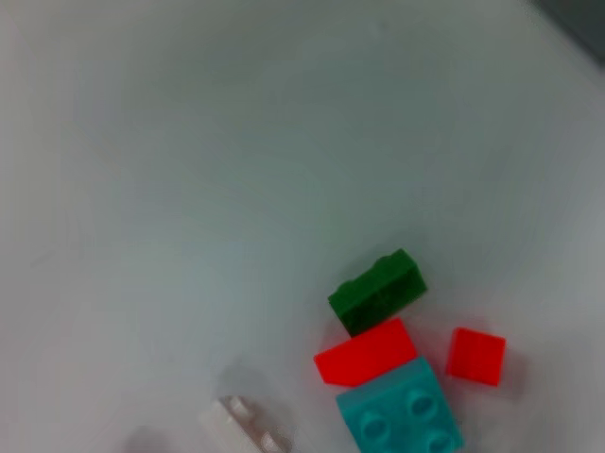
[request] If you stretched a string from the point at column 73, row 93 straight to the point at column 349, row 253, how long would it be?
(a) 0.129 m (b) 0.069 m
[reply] (a) 0.129 m
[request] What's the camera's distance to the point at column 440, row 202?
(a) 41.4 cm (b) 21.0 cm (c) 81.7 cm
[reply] (b) 21.0 cm
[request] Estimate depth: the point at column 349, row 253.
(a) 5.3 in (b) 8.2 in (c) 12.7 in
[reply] (b) 8.2 in
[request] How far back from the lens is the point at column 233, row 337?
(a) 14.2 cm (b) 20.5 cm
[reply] (b) 20.5 cm
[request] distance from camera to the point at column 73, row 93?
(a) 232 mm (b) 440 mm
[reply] (a) 232 mm
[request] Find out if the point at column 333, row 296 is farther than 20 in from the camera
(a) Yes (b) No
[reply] (b) No
